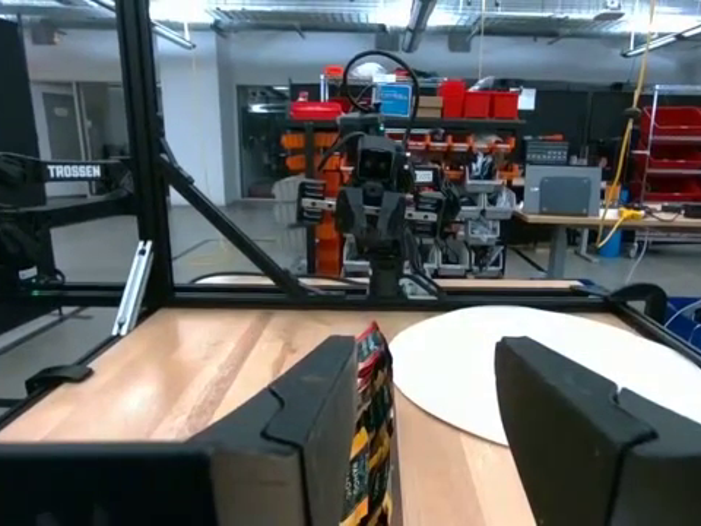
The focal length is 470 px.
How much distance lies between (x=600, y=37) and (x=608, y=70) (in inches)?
14.19

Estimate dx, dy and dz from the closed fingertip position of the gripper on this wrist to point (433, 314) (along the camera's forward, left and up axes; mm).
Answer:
(624, -113, -63)

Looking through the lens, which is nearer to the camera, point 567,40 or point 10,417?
point 10,417

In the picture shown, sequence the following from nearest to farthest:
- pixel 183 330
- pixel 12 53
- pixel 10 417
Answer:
pixel 10 417, pixel 183 330, pixel 12 53

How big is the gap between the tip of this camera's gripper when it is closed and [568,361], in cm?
3.4

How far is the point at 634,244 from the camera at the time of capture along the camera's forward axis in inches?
158.48

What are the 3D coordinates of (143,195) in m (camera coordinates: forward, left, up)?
(0.715, 0.304, 0.100)

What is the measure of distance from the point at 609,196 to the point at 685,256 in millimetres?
2574

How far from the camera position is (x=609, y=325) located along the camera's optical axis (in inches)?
26.44

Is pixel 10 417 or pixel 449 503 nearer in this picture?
pixel 449 503

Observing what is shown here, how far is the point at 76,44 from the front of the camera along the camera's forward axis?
197.33 inches

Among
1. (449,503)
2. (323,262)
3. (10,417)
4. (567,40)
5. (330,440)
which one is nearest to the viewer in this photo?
(330,440)

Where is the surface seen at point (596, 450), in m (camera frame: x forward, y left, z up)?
(0.062, -0.034, -0.026)

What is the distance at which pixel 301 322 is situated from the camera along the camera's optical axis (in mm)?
703

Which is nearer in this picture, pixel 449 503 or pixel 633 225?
pixel 449 503

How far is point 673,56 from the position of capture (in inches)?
190.99

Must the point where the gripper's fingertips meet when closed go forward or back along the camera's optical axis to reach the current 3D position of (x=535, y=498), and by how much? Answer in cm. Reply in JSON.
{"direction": "back", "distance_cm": 2.6}

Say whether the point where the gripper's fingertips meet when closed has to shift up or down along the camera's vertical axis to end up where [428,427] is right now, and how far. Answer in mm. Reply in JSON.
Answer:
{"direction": "down", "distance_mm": 135}

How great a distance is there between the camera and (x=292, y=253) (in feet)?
10.85

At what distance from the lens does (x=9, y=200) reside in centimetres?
81.2

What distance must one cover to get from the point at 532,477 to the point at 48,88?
6.17 metres

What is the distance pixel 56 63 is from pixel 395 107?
14.964 ft

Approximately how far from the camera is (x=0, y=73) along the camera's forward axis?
209.0 centimetres

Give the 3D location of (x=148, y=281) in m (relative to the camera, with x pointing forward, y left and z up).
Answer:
(0.749, 0.312, -0.028)

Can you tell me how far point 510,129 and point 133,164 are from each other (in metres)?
1.94

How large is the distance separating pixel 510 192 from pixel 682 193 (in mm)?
2922

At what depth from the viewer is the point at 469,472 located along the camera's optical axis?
37.5 cm
